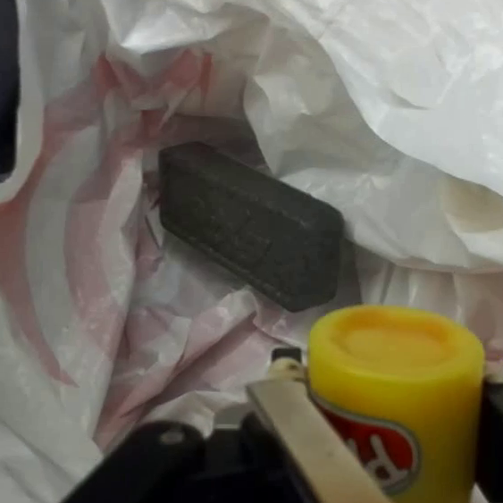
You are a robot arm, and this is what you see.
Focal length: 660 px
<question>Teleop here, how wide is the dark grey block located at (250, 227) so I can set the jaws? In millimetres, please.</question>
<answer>56 mm.</answer>
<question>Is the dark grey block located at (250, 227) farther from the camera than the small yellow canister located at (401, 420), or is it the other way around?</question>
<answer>The dark grey block.</answer>
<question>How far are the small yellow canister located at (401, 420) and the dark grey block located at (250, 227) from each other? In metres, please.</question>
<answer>0.21 m.</answer>
